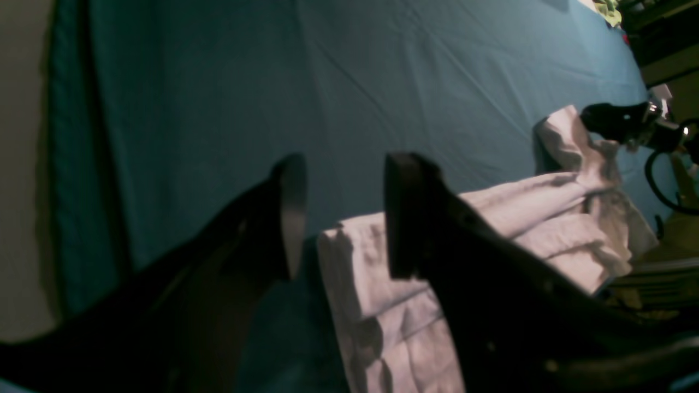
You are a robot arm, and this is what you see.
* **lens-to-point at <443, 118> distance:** 0.350 metres
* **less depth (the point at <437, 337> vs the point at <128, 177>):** the point at <128, 177>
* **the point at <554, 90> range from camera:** 0.552 metres
